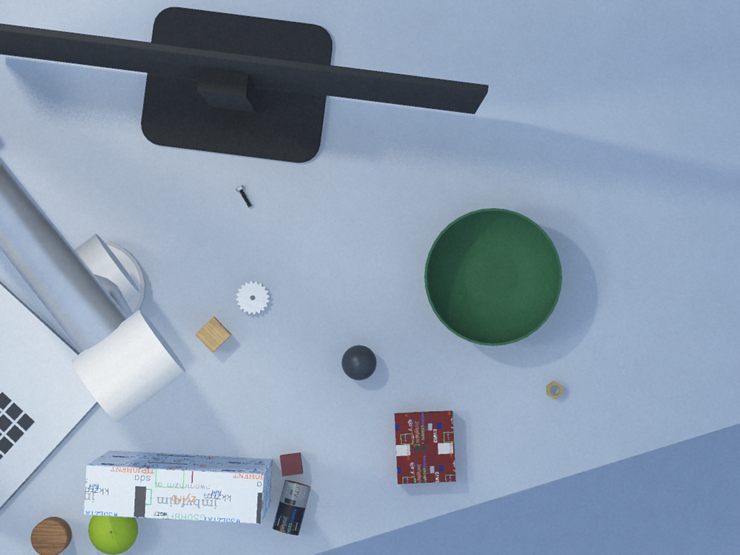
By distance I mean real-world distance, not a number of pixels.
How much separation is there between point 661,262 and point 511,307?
0.629 feet

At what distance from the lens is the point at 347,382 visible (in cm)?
329.6

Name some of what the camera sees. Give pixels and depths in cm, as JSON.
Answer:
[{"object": "box", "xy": [178, 487], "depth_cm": 302.3}]

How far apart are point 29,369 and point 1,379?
0.04 metres

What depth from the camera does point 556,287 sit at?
3.25 metres

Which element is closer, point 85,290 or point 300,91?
point 85,290

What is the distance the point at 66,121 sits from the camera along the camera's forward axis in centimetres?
329.7

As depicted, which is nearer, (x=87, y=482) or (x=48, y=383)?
(x=87, y=482)

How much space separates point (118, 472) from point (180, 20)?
595 mm

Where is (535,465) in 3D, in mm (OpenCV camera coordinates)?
(202, 230, 3296)

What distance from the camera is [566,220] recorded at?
3.30 m

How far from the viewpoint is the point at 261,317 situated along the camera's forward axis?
3.30 m

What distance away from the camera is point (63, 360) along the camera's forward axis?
3284mm

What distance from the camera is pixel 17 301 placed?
3.28 meters

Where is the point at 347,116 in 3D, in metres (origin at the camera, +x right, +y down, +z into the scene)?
(-0.028, -0.196, 3.297)

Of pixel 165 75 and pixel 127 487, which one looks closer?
pixel 127 487

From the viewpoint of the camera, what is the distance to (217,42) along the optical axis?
10.787 feet

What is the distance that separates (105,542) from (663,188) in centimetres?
80.1
